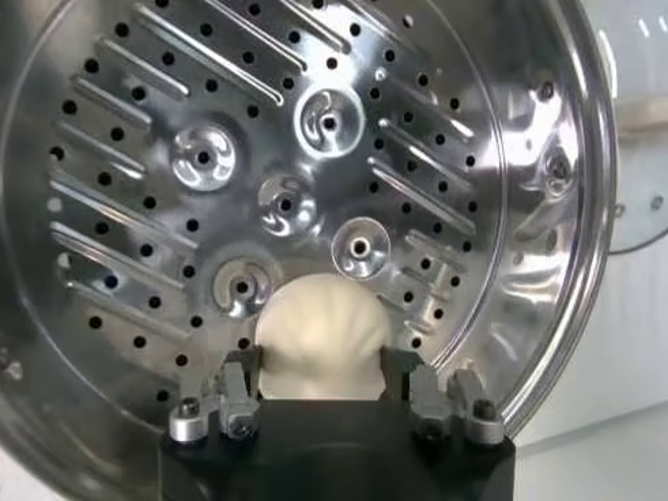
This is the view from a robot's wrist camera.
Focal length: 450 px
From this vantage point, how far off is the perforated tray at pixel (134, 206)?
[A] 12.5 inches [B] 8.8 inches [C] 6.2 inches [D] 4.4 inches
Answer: B
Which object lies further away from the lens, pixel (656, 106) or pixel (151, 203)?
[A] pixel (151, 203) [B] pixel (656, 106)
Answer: B
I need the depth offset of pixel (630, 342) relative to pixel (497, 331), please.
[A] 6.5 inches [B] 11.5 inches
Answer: B
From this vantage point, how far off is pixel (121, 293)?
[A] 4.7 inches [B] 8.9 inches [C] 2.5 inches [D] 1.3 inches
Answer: B
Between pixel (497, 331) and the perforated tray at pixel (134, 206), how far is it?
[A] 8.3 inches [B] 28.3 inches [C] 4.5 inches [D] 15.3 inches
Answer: A
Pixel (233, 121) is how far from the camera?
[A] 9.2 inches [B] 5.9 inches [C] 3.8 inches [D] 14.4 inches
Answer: A
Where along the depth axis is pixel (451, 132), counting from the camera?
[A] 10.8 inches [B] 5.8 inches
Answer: A
